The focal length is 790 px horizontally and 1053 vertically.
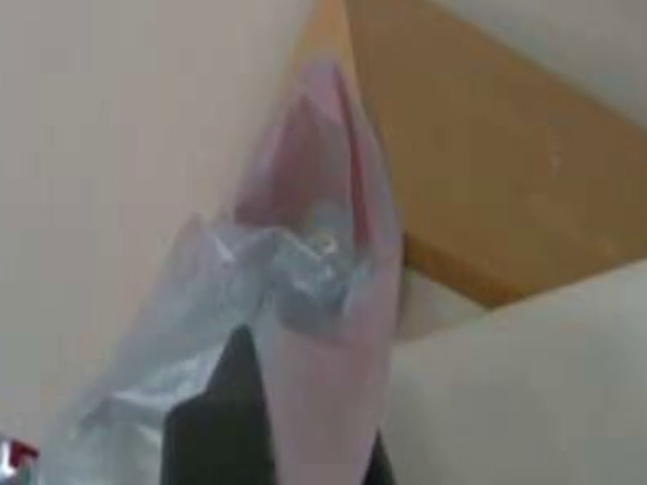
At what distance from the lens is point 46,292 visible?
2.569ft

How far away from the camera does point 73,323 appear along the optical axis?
0.800 meters

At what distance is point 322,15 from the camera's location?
63.0 cm

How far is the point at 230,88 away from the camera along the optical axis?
27.91 inches

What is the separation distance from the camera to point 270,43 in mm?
695

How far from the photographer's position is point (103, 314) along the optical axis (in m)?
0.799

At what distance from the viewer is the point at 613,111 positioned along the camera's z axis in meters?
0.747

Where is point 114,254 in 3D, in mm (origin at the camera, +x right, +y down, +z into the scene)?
(-209, 9, 770)

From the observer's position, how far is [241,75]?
27.72 inches

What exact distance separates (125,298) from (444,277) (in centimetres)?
46.9

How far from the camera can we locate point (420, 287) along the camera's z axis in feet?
1.303

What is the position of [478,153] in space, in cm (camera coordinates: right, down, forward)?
(9.0, -3.9, 49.8)

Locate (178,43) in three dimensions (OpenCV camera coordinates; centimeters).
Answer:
(-12.8, -13.0, 68.8)
